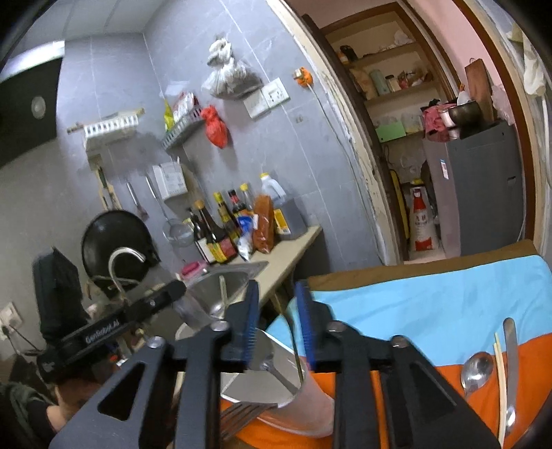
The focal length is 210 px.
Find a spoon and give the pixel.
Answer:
(478, 371)

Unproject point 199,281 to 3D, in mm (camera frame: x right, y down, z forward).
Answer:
(-297, 202, 799)

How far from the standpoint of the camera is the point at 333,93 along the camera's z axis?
0.55 meters

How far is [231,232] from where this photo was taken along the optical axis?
86.2cm

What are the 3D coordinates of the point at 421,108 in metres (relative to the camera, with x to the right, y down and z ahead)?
(1.248, -1.031, 1.241)

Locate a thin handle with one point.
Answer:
[298,366]

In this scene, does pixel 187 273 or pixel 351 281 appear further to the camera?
pixel 187 273

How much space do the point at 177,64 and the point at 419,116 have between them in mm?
1806

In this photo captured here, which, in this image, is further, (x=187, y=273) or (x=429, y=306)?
(x=187, y=273)

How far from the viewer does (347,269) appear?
31.62 inches

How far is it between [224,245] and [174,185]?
0.36m

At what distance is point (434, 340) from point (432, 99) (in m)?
1.97

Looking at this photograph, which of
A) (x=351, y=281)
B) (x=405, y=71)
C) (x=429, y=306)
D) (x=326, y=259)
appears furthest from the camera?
(x=405, y=71)

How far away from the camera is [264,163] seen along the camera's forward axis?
0.79 meters

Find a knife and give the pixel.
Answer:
[511, 349]

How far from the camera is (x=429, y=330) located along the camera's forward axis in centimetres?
20.0

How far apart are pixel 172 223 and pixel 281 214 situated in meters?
0.51

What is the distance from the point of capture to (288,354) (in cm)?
15.4

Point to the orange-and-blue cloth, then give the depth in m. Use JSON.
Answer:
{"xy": [431, 311], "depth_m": 0.217}

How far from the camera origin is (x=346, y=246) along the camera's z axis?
76.4cm

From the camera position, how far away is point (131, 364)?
54 millimetres
